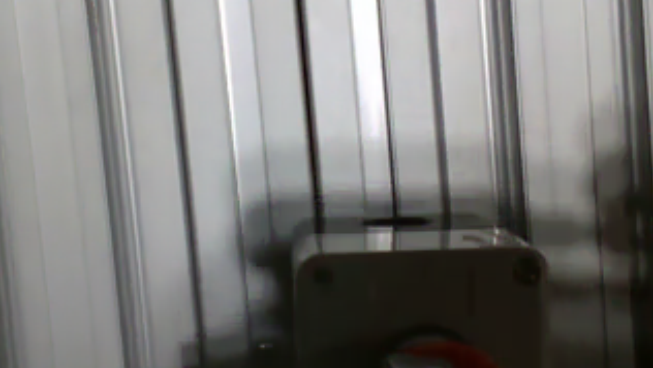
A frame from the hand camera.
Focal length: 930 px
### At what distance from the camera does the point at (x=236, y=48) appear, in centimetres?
32

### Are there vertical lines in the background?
Yes, the surface behind has many vertical lines.

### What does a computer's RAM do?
It temporarily holds the data and programs the computer is currently using.

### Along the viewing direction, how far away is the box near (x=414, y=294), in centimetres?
27

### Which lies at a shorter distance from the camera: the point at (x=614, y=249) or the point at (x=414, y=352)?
point at (x=414, y=352)

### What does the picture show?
A pale box with a red, rounded part on its front sits before a shiny, grey surface with vertical ridges, partly in shadow.

